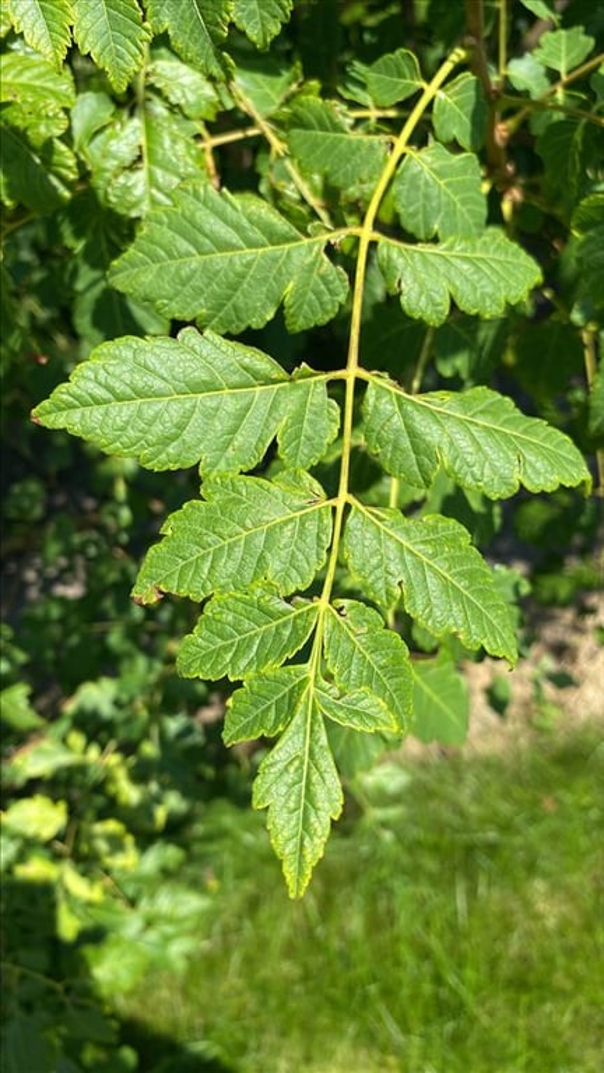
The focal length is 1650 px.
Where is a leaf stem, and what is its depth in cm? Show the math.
Location: (355, 320)
Opposite edges: (313, 655), (452, 52)
Span in the image = sqrt((452 - 313)^2 + (655 - 52)^2) = 619 px
Actual span: about 18.3 cm
Distance from the camera = focal length * actual span / span in the image = 1650 * 18.3 / 619 = 48.8 cm
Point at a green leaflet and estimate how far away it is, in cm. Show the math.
Location: (193, 404)
Opposite edges: (53, 393), (336, 415)
Span in the image = sqrt((336 - 53)^2 + (415 - 393)^2) = 284 px
Actual span: about 7.5 cm
Distance from the camera = focal length * actual span / span in the image = 1650 * 7.5 / 284 = 43.6 cm
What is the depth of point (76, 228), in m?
0.514
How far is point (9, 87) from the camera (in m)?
0.478
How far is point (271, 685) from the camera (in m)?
0.421
